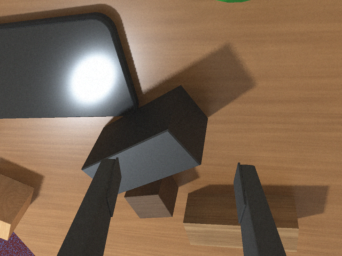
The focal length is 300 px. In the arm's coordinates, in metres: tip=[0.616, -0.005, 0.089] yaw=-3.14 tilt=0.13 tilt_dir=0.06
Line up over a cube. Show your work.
Cube: pixel (12, 204)
Spot straight below the gripper: (198, 73)
Gap right in the image ≈ -0.184 m
Gap up in the image ≈ -0.168 m
Image right, in the arm's axes = (cos(yaw), sin(yaw)) = (cos(-3.14), sin(-3.14)) = (-1.000, -0.002)
Image up, in the arm's axes = (-sin(yaw), cos(yaw)) = (0.002, -1.000)
Move = gap right * image right + gap up * image up = -0.184 * (-1.000, -0.002) + (-0.168) * (0.002, -1.000) = (0.184, 0.168) m
Target = tip + move = (0.616, -0.005) + (0.184, 0.168) = (0.800, 0.163) m
Length of the move = sqrt(0.184^2 + 0.168^2) = 0.249 m
Already lined up (within 0.02 m)? 0.249 >= 0.02, so no
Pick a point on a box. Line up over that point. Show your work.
Box: pixel (153, 141)
Spot straight below the gripper: (198, 73)
Gap right in the image ≈ -0.021 m
Gap up in the image ≈ -0.021 m
Image right, in the arm's axes = (cos(yaw), sin(yaw)) = (cos(-3.14), sin(-3.14)) = (-1.000, -0.002)
Image up, in the arm's axes = (-sin(yaw), cos(yaw)) = (0.002, -1.000)
Move = gap right * image right + gap up * image up = -0.021 * (-1.000, -0.002) + (-0.021) * (0.002, -1.000) = (0.021, 0.021) m
Target = tip + move = (0.616, -0.005) + (0.021, 0.021) = (0.637, 0.016) m
Length of the move = sqrt(0.021^2 + 0.021^2) = 0.030 m
Already lined up (within 0.02 m)? 0.030 >= 0.02, so no
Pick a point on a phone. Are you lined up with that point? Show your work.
Phone: pixel (64, 69)
Spot straight below the gripper: (198, 73)
Gap right in the image ≈ -0.093 m
Gap up in the image ≈ -0.003 m
Image right, in the arm's axes = (cos(yaw), sin(yaw)) = (cos(-3.14), sin(-3.14)) = (-1.000, -0.002)
Image up, in the arm's axes = (-sin(yaw), cos(yaw)) = (0.002, -1.000)
Move = gap right * image right + gap up * image up = -0.093 * (-1.000, -0.002) + (-0.003) * (0.002, -1.000) = (0.093, 0.003) m
Target = tip + move = (0.616, -0.005) + (0.093, 0.003) = (0.709, -0.002) m
Length of the move = sqrt(0.093^2 + 0.003^2) = 0.093 m
Lined up (within 0.02 m)? 0.093 >= 0.02, so no
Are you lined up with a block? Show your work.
Block: pixel (154, 198)
Spot straight below the gripper: (198, 73)
Gap right in the image ≈ -0.027 m
Gap up in the image ≈ -0.104 m
Image right, in the arm's axes = (cos(yaw), sin(yaw)) = (cos(-3.14), sin(-3.14)) = (-1.000, -0.002)
Image up, in the arm's axes = (-sin(yaw), cos(yaw)) = (0.002, -1.000)
Move = gap right * image right + gap up * image up = -0.027 * (-1.000, -0.002) + (-0.104) * (0.002, -1.000) = (0.027, 0.104) m
Target = tip + move = (0.616, -0.005) + (0.027, 0.104) = (0.643, 0.099) m
Length of the move = sqrt(0.027^2 + 0.104^2) = 0.107 m
Lined up (within 0.02 m)? 0.107 >= 0.02, so no
